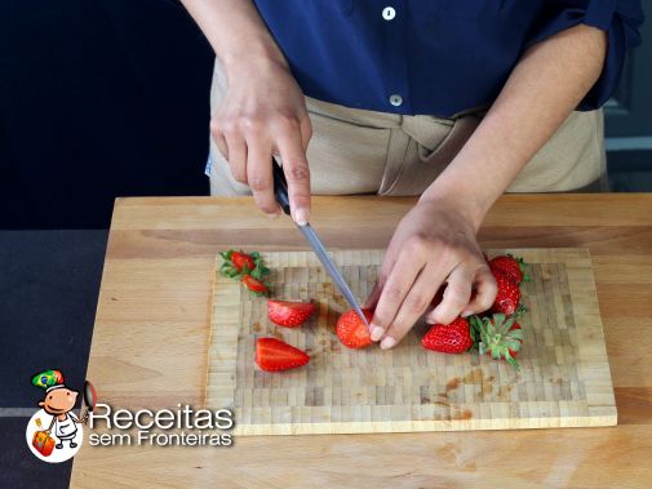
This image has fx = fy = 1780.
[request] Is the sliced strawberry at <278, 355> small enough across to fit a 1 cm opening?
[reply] no
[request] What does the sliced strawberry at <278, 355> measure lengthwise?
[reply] 4 cm
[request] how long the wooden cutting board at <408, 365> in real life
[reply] 32 cm
